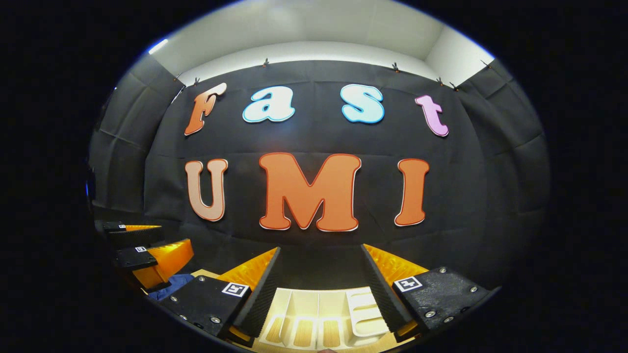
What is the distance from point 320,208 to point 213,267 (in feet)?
2.076

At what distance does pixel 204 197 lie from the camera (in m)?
0.557

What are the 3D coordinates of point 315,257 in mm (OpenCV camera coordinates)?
(3, 326, 541)

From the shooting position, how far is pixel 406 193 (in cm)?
53.4

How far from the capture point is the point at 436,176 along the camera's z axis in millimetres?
548

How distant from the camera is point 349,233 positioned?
0.532m

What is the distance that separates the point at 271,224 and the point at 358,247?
0.338 m

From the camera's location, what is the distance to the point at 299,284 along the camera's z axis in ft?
1.826

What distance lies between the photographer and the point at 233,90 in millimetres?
589

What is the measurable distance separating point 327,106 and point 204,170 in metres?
0.593

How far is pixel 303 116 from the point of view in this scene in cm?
55.8

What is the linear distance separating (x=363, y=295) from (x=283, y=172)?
1.710ft

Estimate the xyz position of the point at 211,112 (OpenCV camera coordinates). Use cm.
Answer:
(-49.8, -38.0, 57.5)

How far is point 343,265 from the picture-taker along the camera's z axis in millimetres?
544

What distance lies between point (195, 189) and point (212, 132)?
30.1cm

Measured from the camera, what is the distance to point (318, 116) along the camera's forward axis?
21.93 inches

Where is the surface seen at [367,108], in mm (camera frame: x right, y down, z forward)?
(216, -344, 561)

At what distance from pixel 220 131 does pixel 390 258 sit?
73.3 centimetres
